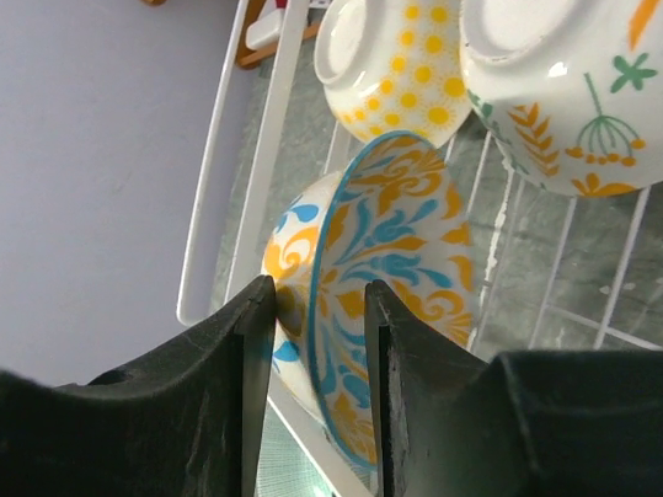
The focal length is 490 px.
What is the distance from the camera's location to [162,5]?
0.639 metres

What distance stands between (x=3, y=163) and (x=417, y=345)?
2.206 feet

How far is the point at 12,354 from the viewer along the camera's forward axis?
652 millimetres

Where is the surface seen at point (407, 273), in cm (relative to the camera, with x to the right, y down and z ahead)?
(3.4, 1.1, 21.4)

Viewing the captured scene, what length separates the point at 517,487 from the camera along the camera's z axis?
0.037 meters

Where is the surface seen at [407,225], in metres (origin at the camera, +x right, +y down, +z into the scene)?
(0.033, -0.010, 0.212)

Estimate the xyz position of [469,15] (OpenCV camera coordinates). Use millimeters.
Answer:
(51, -86, 173)

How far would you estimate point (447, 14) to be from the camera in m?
0.225

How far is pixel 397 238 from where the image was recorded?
0.212m

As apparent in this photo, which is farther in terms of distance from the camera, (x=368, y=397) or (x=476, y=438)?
(x=368, y=397)

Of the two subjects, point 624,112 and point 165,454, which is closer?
point 165,454

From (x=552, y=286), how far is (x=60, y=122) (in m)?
0.620

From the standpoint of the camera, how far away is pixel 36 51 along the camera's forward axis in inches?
23.10

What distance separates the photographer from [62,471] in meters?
0.046

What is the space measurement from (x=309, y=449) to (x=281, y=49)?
0.770 ft

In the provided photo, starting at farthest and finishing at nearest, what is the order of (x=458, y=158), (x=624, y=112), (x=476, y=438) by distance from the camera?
1. (x=458, y=158)
2. (x=624, y=112)
3. (x=476, y=438)

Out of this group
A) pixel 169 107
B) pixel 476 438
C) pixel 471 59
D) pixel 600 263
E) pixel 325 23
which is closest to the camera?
pixel 476 438

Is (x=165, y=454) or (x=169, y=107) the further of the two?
(x=169, y=107)

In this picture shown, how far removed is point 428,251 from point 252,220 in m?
0.145

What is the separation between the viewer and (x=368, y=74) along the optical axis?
240 mm

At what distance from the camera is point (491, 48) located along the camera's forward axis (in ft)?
0.536

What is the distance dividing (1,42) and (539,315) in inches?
25.96

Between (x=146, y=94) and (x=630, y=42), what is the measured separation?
0.641m
